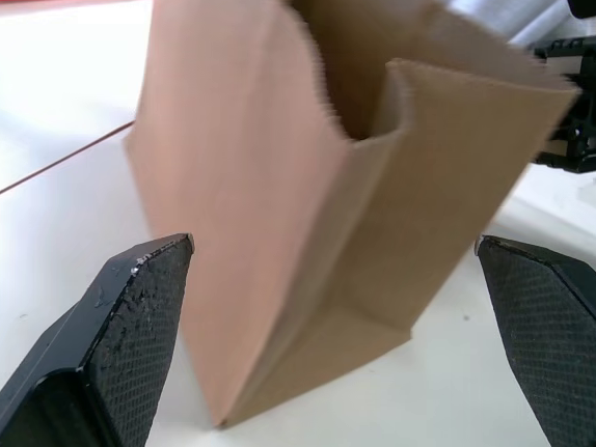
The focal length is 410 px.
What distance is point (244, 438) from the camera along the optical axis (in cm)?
15.8

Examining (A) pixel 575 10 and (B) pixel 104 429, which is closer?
(B) pixel 104 429

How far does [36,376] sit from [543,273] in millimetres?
85

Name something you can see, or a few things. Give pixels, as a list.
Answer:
- bag (304,183)

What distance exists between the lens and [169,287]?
0.282 feet

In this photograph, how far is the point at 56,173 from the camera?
9.68 inches

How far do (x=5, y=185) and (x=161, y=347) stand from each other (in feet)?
0.71

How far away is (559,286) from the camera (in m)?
0.07

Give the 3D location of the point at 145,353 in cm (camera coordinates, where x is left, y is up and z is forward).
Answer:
(2.7, -2.3, 7.2)

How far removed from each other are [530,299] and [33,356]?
0.09 metres

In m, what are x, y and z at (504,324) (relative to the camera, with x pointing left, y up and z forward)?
(-0.046, -0.022, 0.090)

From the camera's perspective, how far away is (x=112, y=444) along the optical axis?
62 millimetres

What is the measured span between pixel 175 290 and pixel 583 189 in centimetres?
40.7

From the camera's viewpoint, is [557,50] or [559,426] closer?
[559,426]

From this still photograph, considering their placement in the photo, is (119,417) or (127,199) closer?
(119,417)

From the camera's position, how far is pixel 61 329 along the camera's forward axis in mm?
61

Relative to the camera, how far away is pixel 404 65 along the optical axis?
85 mm

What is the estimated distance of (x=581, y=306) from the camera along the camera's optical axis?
6.6 centimetres
